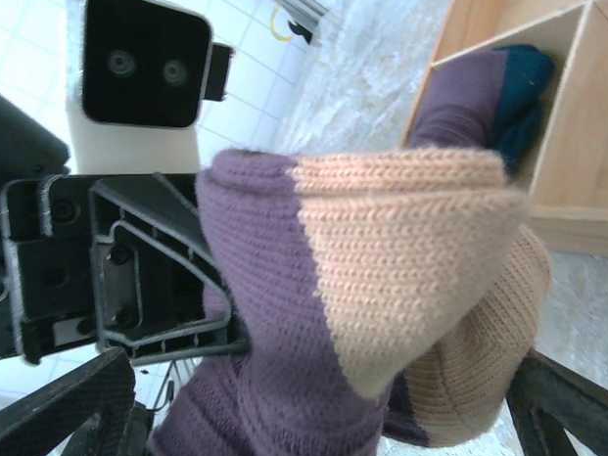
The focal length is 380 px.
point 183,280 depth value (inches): 5.4
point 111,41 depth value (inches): 4.9
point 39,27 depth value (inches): 24.7
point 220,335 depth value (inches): 3.9
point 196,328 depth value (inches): 4.1
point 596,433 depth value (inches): 2.5
